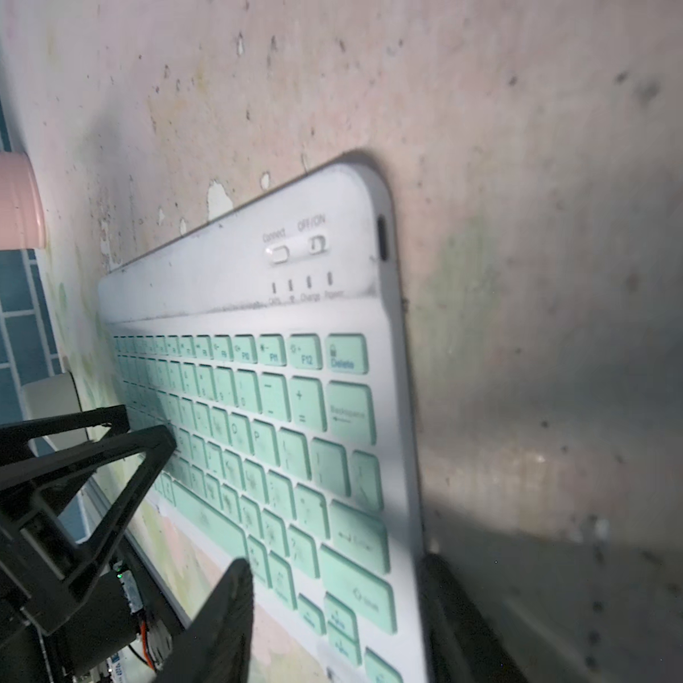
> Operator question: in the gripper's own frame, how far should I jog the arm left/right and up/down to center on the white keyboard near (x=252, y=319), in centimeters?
Go 2.4 centimeters left and 4.2 centimeters up.
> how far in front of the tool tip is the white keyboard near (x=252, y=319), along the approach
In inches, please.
Looks like 2.0 inches.
